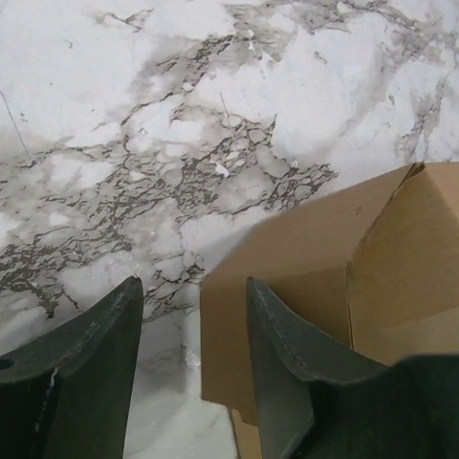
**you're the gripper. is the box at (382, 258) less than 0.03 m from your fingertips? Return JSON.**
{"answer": false}

